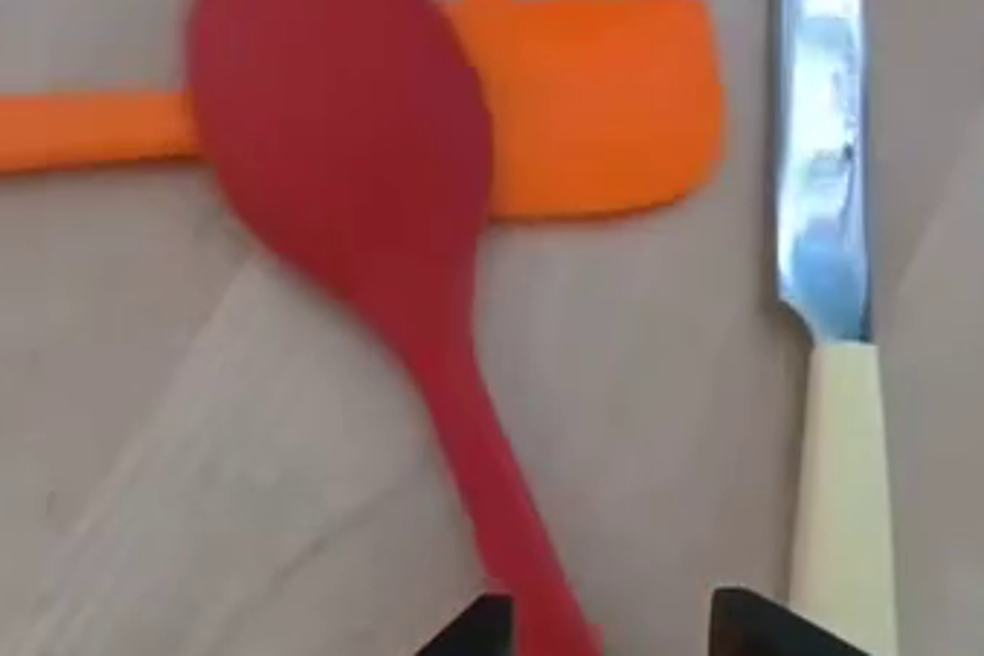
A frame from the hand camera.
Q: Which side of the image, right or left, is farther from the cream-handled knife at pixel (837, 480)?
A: Left
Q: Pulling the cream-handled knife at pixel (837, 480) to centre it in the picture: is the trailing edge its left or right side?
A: Right
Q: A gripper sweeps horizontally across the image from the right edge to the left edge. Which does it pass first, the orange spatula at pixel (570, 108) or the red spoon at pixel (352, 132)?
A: The orange spatula
